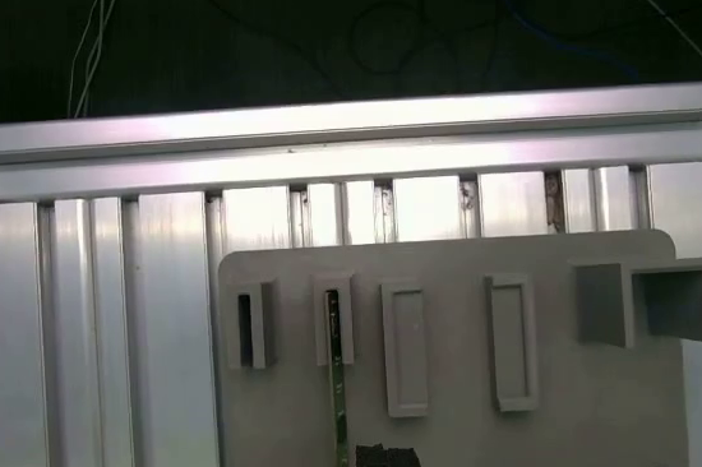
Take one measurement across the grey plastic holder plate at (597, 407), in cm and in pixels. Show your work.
True span ≈ 21.0 cm
Opposite edges: (220, 398), (682, 374)
Span in the image = √((682 - 220)² + (398 - 374)²) = 463 px
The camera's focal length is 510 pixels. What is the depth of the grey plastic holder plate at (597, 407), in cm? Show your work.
Depth = focal length × true span / span in the image = 510 × 21.0 / 463 = 23.1 cm
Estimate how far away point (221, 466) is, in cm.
23.2
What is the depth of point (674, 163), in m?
0.24
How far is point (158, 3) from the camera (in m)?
1.07
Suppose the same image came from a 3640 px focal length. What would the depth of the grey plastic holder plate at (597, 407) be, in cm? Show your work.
Depth = focal length × true span / span in the image = 3640 × 21.0 / 463 = 165.1 cm
